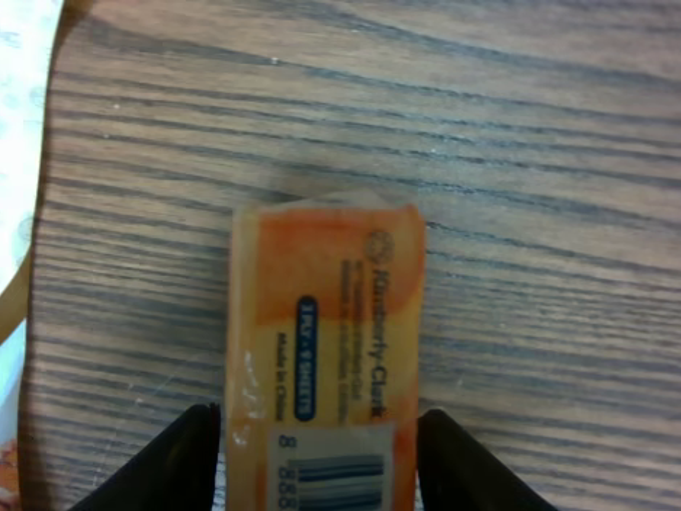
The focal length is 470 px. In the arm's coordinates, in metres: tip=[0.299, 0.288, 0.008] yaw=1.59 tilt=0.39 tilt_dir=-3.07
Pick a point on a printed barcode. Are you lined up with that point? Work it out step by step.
Printed barcode: at (341, 485)
Where the gripper would land: (320, 432)
Gap right in the picture ≈ 0.004 m
Gap up in the picture ≈ -0.001 m
Picture right, in the arm's axes = (cos(yaw), sin(yaw)) = (cos(1.59), sin(1.59)) = (-0.019, 1.000)
Picture up, in the arm's axes = (-sin(yaw), cos(yaw)) = (-1.000, -0.019)
Move = gap right × picture right + gap up × picture up = 0.004 × (-0.019, 1.000) + (-0.001) × (-1.000, -0.019) = (0.001, 0.004) m
Target = tip + move = (0.299, 0.288) + (0.001, 0.004) = (0.300, 0.292) m
Length of the move = √(0.001² + 0.004²) = 0.004 m
Lined up (within 0.02 m)? 0.004 < 0.02, so yes
